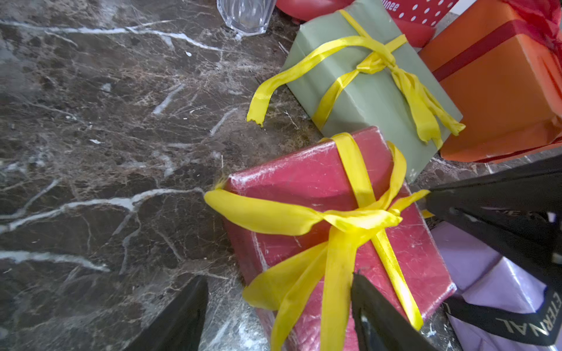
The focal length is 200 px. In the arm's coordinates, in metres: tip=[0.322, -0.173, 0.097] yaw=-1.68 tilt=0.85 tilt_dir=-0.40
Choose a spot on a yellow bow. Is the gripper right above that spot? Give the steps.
Yellow bow: pixel (359, 221)
Where the gripper would land: (273, 283)
Error right in the image: about 0.044 m
Error up in the image: about 0.029 m
Image right, in the arm's axes = (cos(yaw), sin(yaw)) = (cos(-1.68), sin(-1.68)) = (-0.109, -0.994)
Image up, in the arm's axes = (-sin(yaw), cos(yaw)) = (0.994, -0.109)
Move = error right * image right + error up * image up = 0.044 * (-0.109, -0.994) + 0.029 * (0.994, -0.109) = (0.024, -0.047) m
New position = tip + move = (0.322, -0.173) + (0.024, -0.047) = (0.346, -0.220) m
Length of the move = sqrt(0.024^2 + (-0.047)^2) = 0.053 m
Lined up (within 0.02 m)? 0.053 >= 0.02, so no
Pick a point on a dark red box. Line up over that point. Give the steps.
Dark red box: pixel (297, 182)
Where the gripper would land: (273, 283)
Error right in the image: about 0.016 m
Error up in the image: about 0.053 m
Image right, in the arm's axes = (cos(yaw), sin(yaw)) = (cos(-1.68), sin(-1.68)) = (-0.109, -0.994)
Image up, in the arm's axes = (-sin(yaw), cos(yaw)) = (0.994, -0.109)
Move = error right * image right + error up * image up = 0.016 * (-0.109, -0.994) + 0.053 * (0.994, -0.109) = (0.051, -0.022) m
New position = tip + move = (0.322, -0.173) + (0.051, -0.022) = (0.373, -0.195) m
Length of the move = sqrt(0.051^2 + (-0.022)^2) = 0.056 m
Lined up before moving (within 0.02 m)? 0.056 >= 0.02, so no
